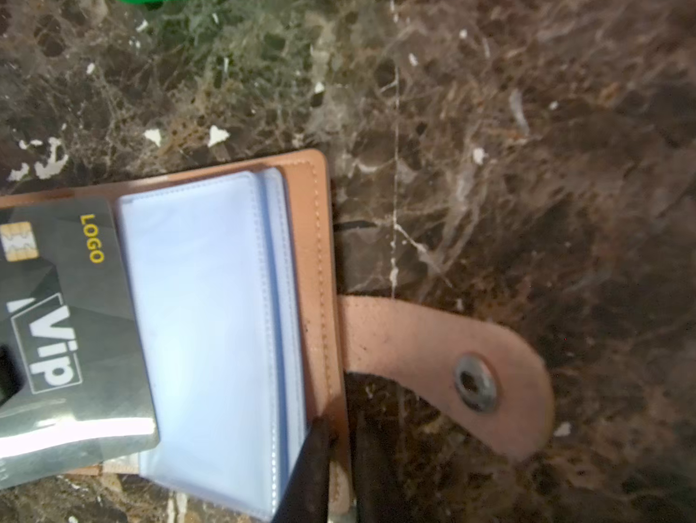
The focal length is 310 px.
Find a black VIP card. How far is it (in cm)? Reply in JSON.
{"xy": [21, 272], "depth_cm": 10.1}
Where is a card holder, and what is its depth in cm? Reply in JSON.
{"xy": [204, 233], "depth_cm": 9.7}
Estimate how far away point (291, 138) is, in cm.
9.9
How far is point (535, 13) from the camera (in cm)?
7.7
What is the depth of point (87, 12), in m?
0.12
